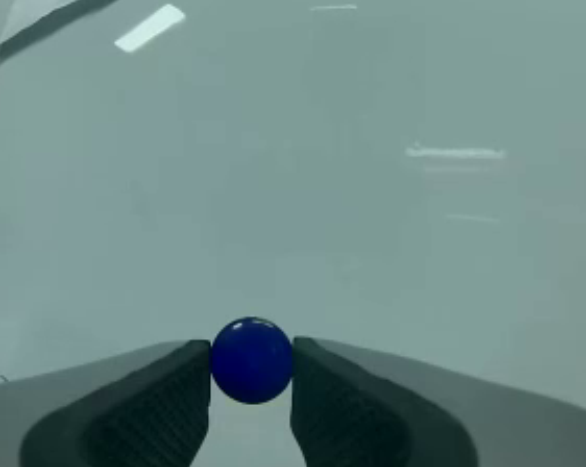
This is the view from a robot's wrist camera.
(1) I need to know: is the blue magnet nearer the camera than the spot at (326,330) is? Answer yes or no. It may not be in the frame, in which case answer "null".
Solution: yes
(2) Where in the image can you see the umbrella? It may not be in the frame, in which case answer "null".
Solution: null
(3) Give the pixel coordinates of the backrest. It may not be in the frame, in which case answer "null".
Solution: null
